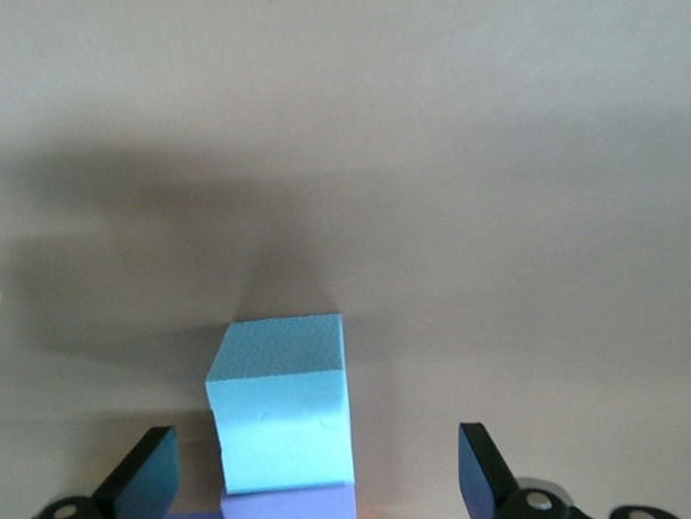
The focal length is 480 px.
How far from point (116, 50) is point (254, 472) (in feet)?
0.658

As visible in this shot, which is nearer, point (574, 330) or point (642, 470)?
point (574, 330)

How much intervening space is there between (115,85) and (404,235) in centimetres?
15.5

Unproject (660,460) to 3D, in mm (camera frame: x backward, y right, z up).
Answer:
(-296, 198, -127)

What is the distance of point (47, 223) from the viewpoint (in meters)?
0.240

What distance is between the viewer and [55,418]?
27.5 cm

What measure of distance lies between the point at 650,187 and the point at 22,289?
33.1cm

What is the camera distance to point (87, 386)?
0.882 ft

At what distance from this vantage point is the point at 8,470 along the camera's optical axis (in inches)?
11.24

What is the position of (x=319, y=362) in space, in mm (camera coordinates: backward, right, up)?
(-208, -11, -45)

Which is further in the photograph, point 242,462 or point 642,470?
point 642,470

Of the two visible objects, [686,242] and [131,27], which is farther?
[686,242]

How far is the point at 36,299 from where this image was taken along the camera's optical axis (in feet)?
0.828

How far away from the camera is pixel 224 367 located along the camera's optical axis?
21.1 centimetres

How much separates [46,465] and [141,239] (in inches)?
6.29

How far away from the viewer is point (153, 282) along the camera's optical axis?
0.249 m

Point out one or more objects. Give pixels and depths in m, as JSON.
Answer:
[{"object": "light blue block", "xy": [284, 419], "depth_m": 0.207}]

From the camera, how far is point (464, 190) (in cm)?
24.1
